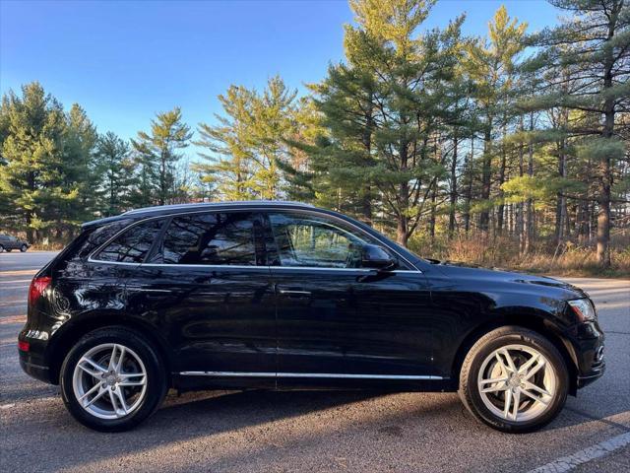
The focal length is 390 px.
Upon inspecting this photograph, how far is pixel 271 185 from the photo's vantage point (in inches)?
1329

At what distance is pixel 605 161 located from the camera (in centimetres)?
1551

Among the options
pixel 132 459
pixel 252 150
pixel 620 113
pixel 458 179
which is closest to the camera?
pixel 132 459

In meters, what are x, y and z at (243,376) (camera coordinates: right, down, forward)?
(-0.56, 1.09, 3.05)

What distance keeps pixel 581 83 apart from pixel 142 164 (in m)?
43.4

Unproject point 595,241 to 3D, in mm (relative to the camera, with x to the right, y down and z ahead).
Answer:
(13973, 270, 19562)

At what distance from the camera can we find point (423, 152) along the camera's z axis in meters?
21.2

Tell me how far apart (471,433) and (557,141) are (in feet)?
56.7

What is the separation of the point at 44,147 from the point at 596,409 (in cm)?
4404

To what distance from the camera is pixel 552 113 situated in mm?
21266

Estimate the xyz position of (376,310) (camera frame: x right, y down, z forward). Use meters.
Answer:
(0.47, 0.57, 3.02)

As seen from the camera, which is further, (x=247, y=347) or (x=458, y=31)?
(x=458, y=31)

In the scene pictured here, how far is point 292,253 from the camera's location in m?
3.17

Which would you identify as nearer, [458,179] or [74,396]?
[74,396]

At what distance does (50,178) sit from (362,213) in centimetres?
3048

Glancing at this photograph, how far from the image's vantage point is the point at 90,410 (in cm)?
305

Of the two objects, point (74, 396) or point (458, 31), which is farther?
point (458, 31)

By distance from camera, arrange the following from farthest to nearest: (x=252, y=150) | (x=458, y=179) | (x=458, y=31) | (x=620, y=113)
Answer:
(x=252, y=150)
(x=458, y=179)
(x=458, y=31)
(x=620, y=113)

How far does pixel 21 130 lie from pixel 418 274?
45.0 metres

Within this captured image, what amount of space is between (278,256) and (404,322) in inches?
43.8

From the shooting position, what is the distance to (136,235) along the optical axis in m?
3.28

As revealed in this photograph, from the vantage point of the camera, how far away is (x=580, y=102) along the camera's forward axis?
15.2 metres

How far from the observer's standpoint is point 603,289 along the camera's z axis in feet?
35.2
